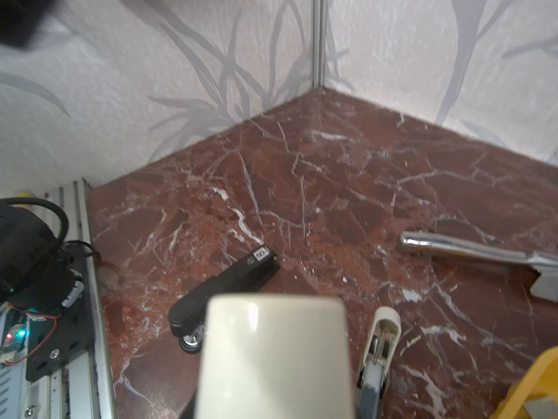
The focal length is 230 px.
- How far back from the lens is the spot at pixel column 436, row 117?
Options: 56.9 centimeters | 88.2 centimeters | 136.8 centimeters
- 56.9 centimeters
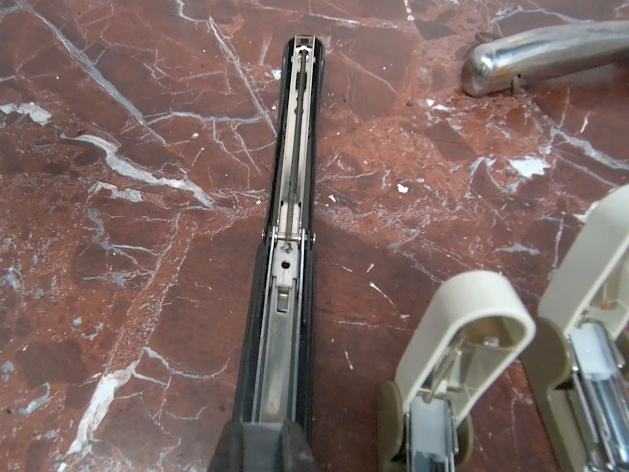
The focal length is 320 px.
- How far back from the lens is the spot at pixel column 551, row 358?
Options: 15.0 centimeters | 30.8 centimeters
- 15.0 centimeters
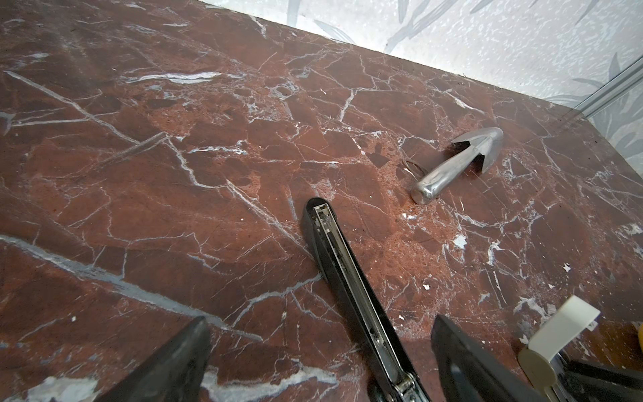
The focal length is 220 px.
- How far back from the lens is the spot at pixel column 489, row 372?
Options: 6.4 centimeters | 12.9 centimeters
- 6.4 centimeters
